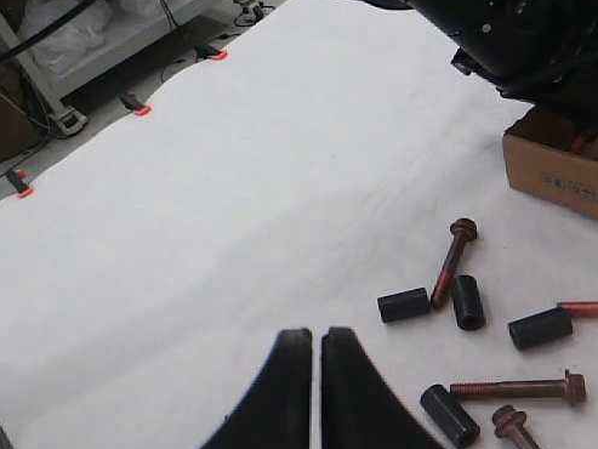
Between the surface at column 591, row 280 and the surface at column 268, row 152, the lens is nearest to the surface at column 591, row 280.
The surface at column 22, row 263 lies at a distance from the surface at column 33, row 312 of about 7.7 centimetres.
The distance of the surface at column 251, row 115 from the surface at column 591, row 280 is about 39.4 centimetres.
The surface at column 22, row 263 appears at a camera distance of 58.7 centimetres.
